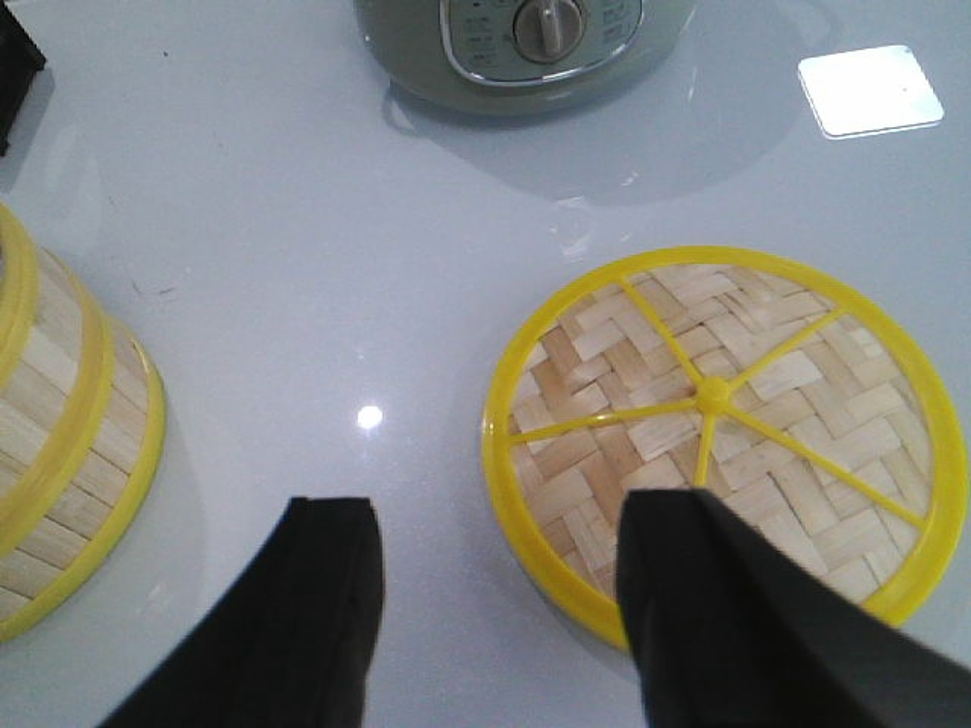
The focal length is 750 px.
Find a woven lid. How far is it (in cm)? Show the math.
Position in the image: (725, 370)
Opposite edges: (484, 459), (956, 422)
Apparent span = √((956 − 484)² + (459 − 422)²) = 473 px
Actual span ≈ 21.7 cm
Distance from the camera = focal length × actual span / apparent span = 750 × 21.7 / 473 = 34.4 cm
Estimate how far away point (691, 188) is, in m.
0.471
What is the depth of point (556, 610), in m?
0.344
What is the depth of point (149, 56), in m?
0.639
